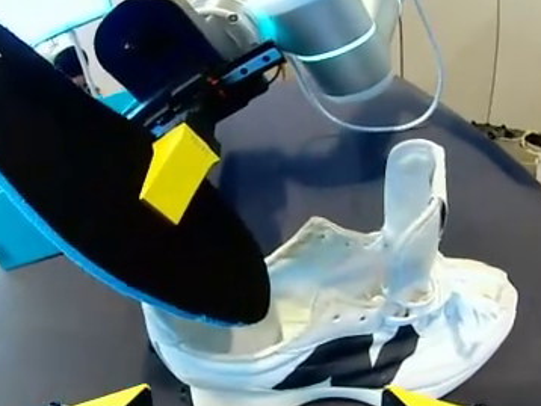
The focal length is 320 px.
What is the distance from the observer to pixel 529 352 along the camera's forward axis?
0.196 meters

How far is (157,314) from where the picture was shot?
0.545 feet

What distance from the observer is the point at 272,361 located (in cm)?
16.1

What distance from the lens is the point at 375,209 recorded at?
38.5cm

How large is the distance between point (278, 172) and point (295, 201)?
82mm

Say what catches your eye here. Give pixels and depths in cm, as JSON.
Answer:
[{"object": "shoe", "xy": [348, 332], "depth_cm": 15.7}, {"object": "tongue", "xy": [413, 209], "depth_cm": 16.5}, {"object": "insole", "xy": [59, 157], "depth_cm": 9.3}]

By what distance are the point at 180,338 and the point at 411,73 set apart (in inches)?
91.59

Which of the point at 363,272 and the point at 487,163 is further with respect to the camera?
the point at 487,163

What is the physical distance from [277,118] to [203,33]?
0.506 m

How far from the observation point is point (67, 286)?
35.6 cm

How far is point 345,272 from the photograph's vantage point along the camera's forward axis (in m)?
0.202

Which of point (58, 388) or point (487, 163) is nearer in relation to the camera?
point (58, 388)

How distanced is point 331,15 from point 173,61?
16.5 centimetres

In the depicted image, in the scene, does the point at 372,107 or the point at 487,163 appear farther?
the point at 372,107

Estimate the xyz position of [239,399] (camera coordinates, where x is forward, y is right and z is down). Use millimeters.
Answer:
(192, -22, 136)

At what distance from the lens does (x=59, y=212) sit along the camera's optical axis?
3.27 inches

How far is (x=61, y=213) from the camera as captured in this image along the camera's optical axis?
8.3cm

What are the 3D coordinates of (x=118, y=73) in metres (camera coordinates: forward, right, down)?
(0.186, -0.099, -0.092)
